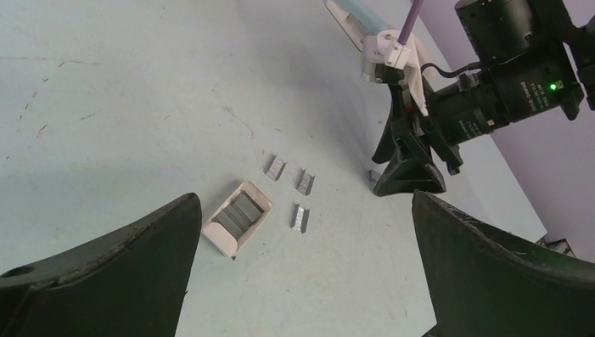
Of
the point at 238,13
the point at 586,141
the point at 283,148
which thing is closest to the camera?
the point at 283,148

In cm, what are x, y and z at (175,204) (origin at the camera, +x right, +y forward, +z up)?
(-4.3, 12.9, -1.2)

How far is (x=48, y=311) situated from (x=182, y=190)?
22.8cm

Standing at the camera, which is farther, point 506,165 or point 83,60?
point 506,165

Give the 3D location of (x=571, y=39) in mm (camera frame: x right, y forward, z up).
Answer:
(213, 270, 100)

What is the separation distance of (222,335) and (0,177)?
171mm

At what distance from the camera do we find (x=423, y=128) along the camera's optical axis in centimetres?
32.6

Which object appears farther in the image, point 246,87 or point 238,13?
point 238,13

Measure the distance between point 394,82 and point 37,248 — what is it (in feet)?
0.92

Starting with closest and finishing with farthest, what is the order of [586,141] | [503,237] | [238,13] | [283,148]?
[503,237]
[283,148]
[238,13]
[586,141]

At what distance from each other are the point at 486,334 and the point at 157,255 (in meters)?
0.09

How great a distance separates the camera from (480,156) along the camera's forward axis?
0.66 metres

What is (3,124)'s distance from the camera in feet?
0.78

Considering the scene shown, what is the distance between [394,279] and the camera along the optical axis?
0.38 m

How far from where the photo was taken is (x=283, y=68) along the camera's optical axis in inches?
17.09

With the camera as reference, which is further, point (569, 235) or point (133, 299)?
point (569, 235)

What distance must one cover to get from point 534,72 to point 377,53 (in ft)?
0.43

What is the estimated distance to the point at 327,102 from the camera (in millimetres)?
455

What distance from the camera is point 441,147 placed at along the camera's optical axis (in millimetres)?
340

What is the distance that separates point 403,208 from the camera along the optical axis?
1.466 feet

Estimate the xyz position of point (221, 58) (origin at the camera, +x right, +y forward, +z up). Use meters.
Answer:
(-0.079, 0.381, 0.116)

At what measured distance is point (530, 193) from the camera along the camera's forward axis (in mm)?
739

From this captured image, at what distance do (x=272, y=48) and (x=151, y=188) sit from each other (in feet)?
0.80
